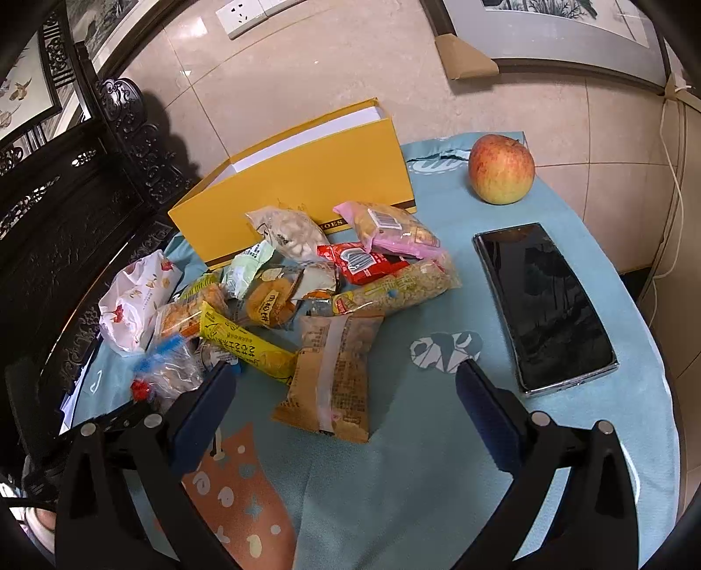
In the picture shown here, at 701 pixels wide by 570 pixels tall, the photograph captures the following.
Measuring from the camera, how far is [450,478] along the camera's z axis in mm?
113

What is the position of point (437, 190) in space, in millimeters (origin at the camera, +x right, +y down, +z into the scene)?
(117, -126, 324)

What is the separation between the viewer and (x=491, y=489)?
0.098 metres

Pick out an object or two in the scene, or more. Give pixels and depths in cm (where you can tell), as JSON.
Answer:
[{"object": "tan printed packet", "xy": [334, 376], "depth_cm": 15.6}, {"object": "red-yellow apple", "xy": [502, 169], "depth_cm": 21.6}, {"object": "dark carved wooden chair", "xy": [65, 210]}, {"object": "tall yellow cardboard folder-box", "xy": [306, 175], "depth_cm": 27.6}, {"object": "black flat phone", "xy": [543, 302], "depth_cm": 15.2}]

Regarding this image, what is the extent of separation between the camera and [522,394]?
0.409 feet

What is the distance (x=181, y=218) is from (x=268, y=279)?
7.43 inches

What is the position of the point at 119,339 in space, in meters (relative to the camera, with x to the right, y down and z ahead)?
(-0.350, 0.080, 0.299)

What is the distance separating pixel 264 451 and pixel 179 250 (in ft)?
1.610

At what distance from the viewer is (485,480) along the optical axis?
0.103 meters

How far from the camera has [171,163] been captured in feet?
1.426

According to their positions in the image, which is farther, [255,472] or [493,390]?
[255,472]

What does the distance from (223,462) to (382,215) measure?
24.3cm

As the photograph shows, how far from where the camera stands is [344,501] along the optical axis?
122 mm

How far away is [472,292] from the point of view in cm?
19.7

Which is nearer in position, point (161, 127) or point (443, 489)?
point (443, 489)

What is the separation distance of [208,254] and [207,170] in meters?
0.297

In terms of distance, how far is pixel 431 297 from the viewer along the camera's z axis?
20.0 cm

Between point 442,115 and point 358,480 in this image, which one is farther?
point 442,115
